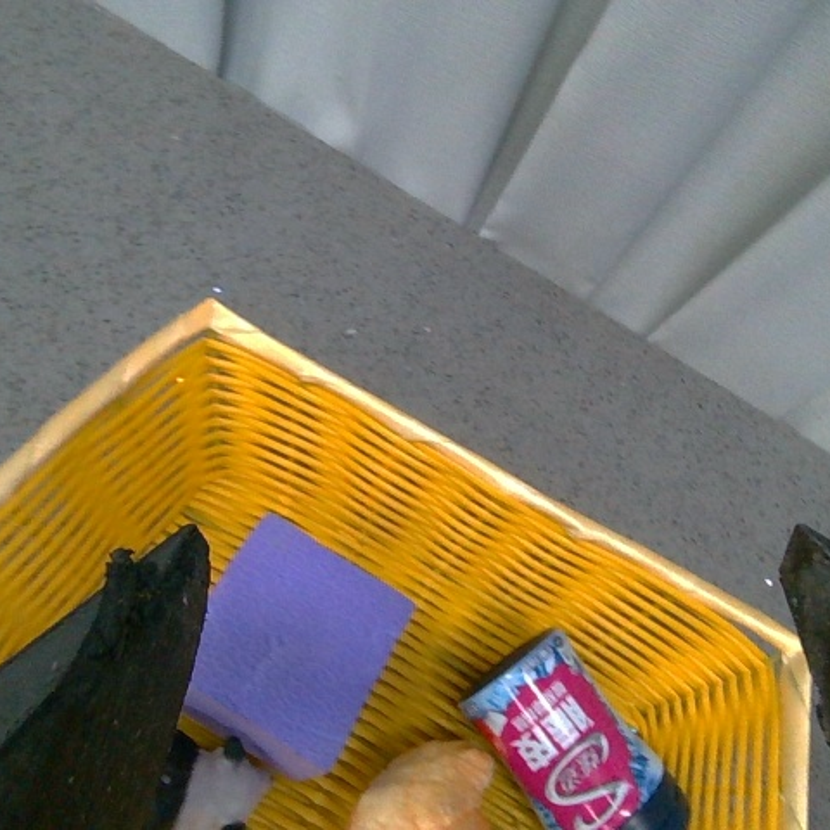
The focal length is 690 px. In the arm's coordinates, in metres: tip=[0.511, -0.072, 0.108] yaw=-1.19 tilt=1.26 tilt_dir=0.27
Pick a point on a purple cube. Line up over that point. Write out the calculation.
Purple cube: pixel (301, 630)
Where the gripper would land: (304, 772)
Gap right in the picture ≈ -0.007 m
Gap up in the picture ≈ 0.038 m
Picture right, in the arm's axes = (cos(yaw), sin(yaw)) = (cos(-1.19), sin(-1.19)) = (0.372, -0.928)
Picture up, in the arm's axes = (-sin(yaw), cos(yaw)) = (0.928, 0.372)
Move = gap right * picture right + gap up * picture up = -0.007 * (0.372, -0.928) + 0.038 * (0.928, 0.372) = (0.033, 0.021) m
Goal = tip + move = (0.511, -0.072) + (0.033, 0.021) = (0.544, -0.051) m
Distance to move = sqrt(0.033^2 + 0.021^2) = 0.039 m
Lined up before moving (within 0.02 m)? 0.039 >= 0.02, so no
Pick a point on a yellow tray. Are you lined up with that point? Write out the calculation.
Yellow tray: pixel (217, 427)
Where the gripper would land: (304, 772)
Gap right in the picture ≈ -0.048 m
Gap up in the picture ≈ 0.135 m
Picture right, in the arm's axes = (cos(yaw), sin(yaw)) = (cos(-1.19), sin(-1.19)) = (0.372, -0.928)
Picture up, in the arm's axes = (-sin(yaw), cos(yaw)) = (0.928, 0.372)
Move = gap right * picture right + gap up * picture up = -0.048 * (0.372, -0.928) + 0.135 * (0.928, 0.372) = (0.107, 0.095) m
Goal = tip + move = (0.511, -0.072) + (0.107, 0.095) = (0.618, 0.023) m
Distance to move = sqrt(0.107^2 + 0.095^2) = 0.143 m
Lined up (within 0.02 m)? 0.143 >= 0.02, so no
